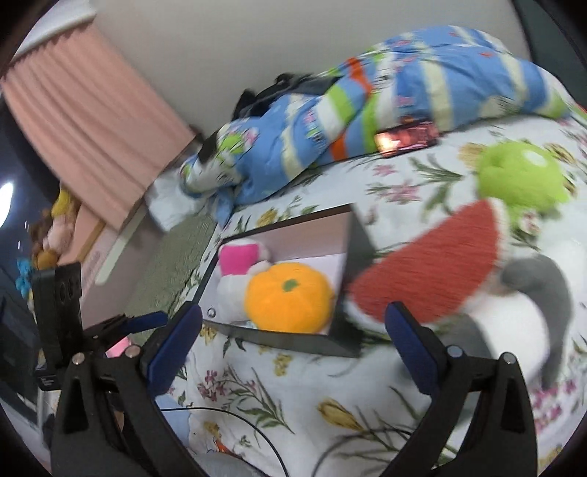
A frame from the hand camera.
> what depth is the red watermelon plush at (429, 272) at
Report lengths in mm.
192 mm
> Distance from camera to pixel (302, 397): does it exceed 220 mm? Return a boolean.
true
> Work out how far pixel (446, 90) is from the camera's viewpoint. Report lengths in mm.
345 mm
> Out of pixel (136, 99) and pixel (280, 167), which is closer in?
pixel (280, 167)
